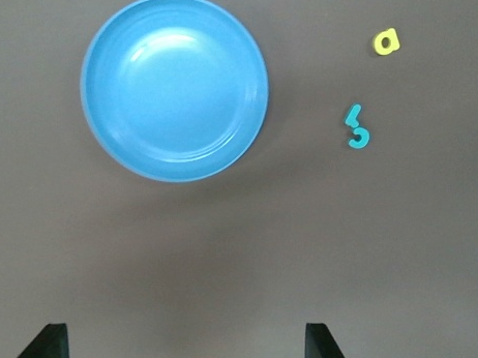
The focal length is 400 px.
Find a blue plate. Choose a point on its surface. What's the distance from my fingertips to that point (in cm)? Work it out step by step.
Where the fingertips would meet: pixel (188, 332), depth ≈ 16.4 cm
Blue plate: pixel (174, 88), depth ≈ 44.2 cm
Ahead = object depth − fingertip depth = 44.2 − 16.4 = 27.8 cm
Right of the fingertips ≈ -3.3 cm
Down from the fingertips ≈ -16.3 cm
Distance = √(ahead² + right² + down²) = √(27.8² + (-3.3)² + (-16.3)²) = 32.4 cm
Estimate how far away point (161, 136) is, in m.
0.460
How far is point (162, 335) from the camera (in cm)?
56.7
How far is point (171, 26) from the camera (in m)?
0.418
